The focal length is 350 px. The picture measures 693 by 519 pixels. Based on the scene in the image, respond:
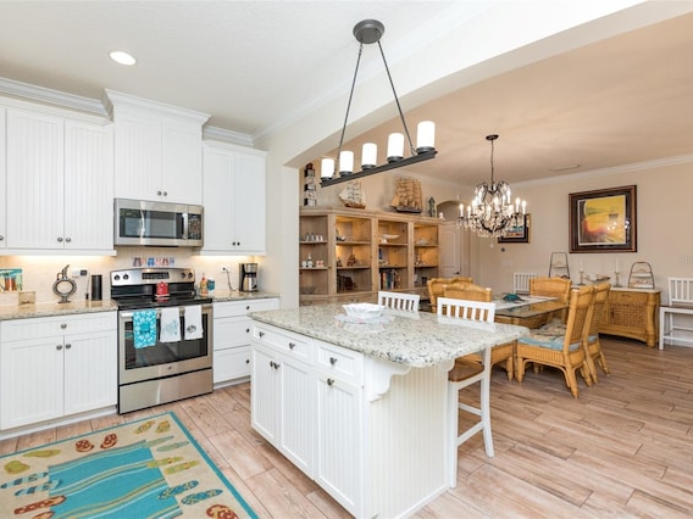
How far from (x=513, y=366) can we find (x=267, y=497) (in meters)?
3.02

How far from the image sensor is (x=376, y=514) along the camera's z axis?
1.62 meters

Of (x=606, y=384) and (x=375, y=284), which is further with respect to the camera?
(x=375, y=284)

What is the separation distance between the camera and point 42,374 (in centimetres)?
252

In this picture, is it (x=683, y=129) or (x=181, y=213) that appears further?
(x=683, y=129)

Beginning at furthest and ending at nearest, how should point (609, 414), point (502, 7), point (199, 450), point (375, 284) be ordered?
point (375, 284)
point (609, 414)
point (199, 450)
point (502, 7)

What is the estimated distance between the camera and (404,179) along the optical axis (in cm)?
581

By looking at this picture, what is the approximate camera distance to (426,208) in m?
6.43

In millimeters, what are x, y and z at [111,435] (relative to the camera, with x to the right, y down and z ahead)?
(-1741, 1304, 2518)

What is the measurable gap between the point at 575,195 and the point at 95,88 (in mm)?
7021

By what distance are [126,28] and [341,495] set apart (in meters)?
3.00

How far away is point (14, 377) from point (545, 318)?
5395 mm

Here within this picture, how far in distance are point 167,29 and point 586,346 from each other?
4.53 metres

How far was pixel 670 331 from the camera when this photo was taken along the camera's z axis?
17.8 ft

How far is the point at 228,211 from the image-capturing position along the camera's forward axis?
3.71 m

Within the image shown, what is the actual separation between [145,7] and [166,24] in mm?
155

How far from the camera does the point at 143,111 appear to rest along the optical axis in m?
3.16

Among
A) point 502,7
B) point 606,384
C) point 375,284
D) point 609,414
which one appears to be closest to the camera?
point 502,7

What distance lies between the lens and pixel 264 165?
13.0 ft

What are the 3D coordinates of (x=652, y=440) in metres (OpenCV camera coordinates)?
(2.21, 1.31, 2.63)

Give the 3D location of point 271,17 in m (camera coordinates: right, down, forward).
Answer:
(-0.46, -1.47, 2.10)

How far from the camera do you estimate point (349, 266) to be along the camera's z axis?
16.0 ft
